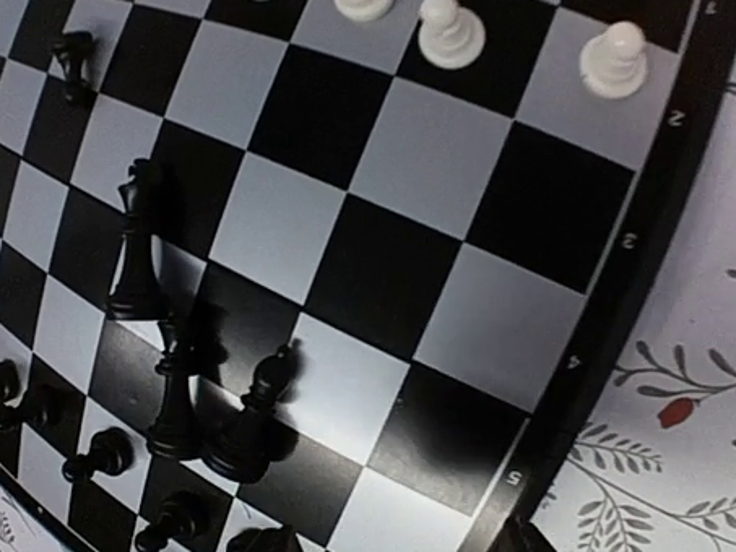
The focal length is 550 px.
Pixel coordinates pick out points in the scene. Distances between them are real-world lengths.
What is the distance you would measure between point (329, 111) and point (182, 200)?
0.164 feet

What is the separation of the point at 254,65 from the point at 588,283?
104 millimetres

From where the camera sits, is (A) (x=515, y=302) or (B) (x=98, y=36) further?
(B) (x=98, y=36)

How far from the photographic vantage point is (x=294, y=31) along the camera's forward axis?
0.455 ft

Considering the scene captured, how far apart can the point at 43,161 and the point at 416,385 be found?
0.485 ft

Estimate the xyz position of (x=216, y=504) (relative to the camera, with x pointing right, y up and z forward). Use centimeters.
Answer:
(-4.7, -7.0, 15.8)

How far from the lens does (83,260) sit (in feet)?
0.546

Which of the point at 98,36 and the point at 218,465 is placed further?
the point at 98,36

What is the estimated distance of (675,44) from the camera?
111 mm

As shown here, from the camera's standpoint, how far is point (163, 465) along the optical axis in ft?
0.534

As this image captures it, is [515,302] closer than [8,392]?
Yes

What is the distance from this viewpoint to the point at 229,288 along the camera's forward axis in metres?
0.150

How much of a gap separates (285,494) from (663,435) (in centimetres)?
10.8

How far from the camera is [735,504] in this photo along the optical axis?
0.127 m

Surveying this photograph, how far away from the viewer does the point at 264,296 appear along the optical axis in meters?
0.147

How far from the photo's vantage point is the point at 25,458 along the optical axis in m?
0.187

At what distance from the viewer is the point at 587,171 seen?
0.394 feet

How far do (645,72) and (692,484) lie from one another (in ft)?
0.368

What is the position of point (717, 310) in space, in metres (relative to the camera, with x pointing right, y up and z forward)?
(0.092, -0.010, 0.127)

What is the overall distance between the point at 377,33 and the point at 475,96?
3.0cm

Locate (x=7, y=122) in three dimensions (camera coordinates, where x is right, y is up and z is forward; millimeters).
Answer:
(-139, 58, 177)
